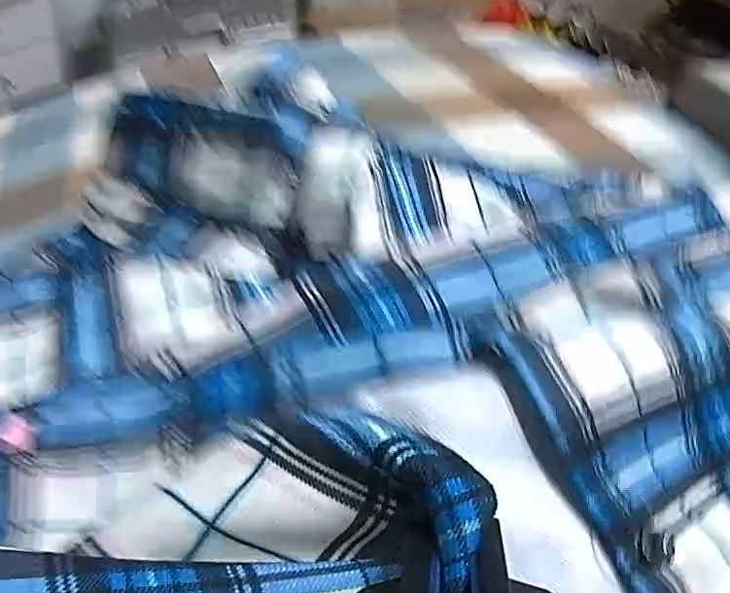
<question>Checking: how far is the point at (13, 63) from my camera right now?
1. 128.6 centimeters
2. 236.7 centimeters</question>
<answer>1</answer>
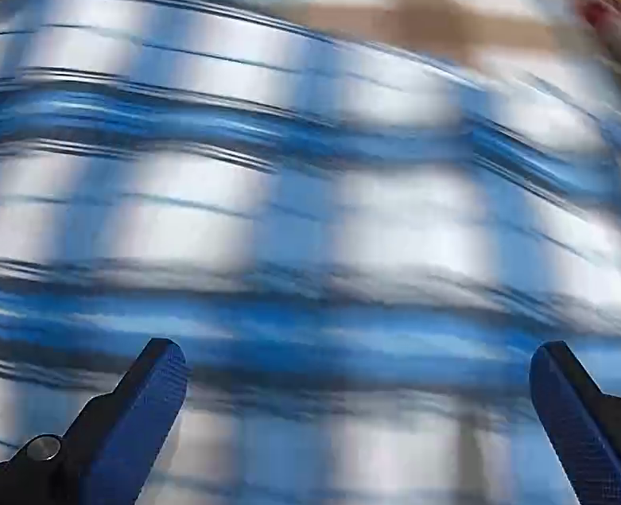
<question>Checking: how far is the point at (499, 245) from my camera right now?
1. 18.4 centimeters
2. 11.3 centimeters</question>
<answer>1</answer>
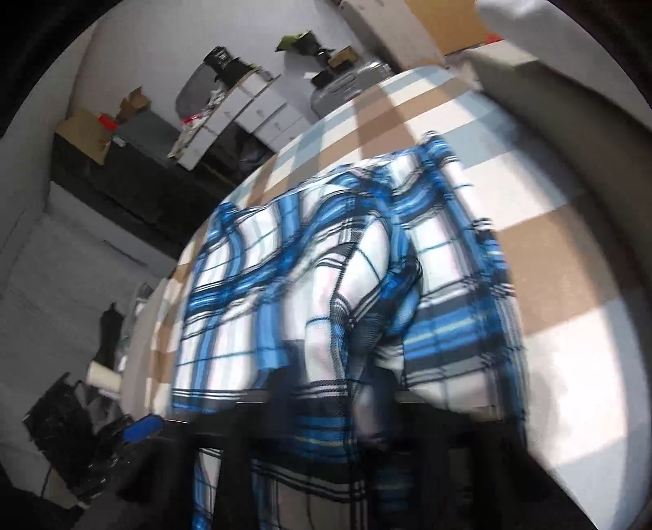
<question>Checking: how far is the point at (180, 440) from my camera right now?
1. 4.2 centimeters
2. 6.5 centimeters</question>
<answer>2</answer>
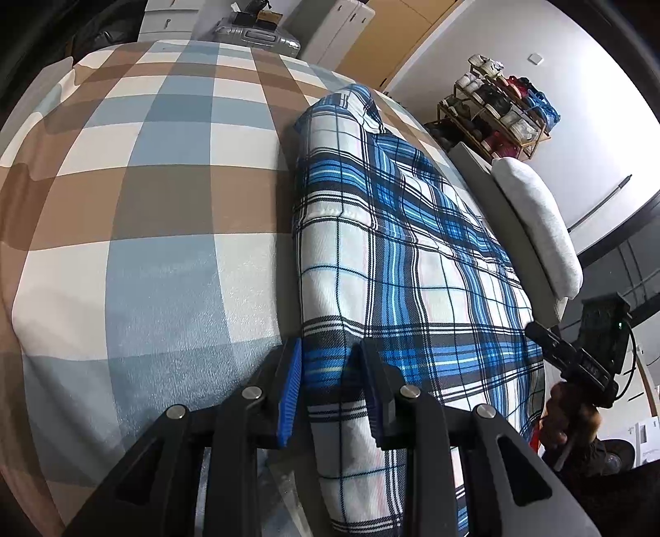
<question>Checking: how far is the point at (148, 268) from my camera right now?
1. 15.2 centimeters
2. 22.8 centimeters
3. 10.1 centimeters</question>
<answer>3</answer>
